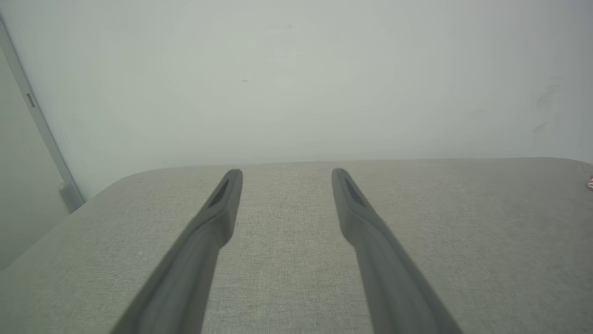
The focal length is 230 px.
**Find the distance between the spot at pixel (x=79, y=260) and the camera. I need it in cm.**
27.4 centimetres

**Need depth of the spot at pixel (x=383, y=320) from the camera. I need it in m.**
0.056 metres

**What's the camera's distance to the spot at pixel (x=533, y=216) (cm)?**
31.1 centimetres

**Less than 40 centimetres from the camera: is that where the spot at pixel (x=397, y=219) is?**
yes

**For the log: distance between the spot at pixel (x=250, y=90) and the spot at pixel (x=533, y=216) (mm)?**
610 millimetres

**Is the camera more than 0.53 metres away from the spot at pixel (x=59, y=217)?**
yes

